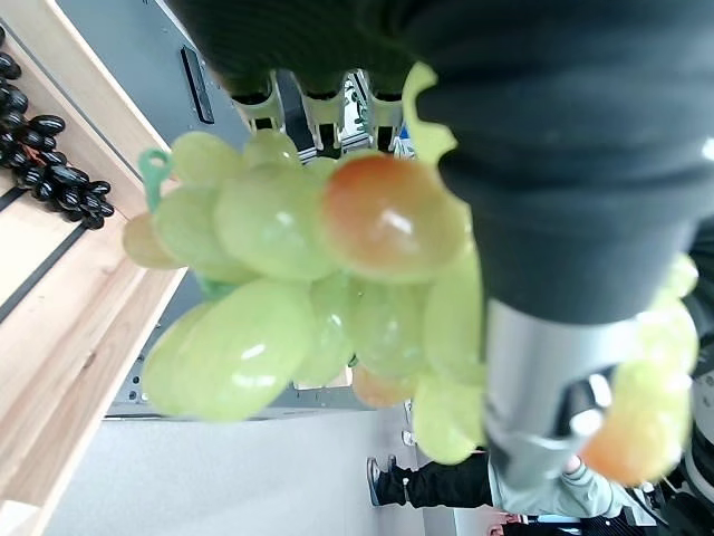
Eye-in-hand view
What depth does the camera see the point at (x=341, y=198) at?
The scene depth at the point at (x=341, y=198) is 0.081m.
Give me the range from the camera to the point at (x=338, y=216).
The point at (x=338, y=216) is at a depth of 0.082m.
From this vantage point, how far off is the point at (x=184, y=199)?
In this image, the depth of the point at (x=184, y=199) is roughly 0.092m.
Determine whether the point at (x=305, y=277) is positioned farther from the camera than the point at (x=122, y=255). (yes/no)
no
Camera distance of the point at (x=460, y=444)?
From the viewpoint of this photo, the point at (x=460, y=444) is 0.109m away.
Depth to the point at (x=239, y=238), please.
The depth of the point at (x=239, y=238) is 0.086m.
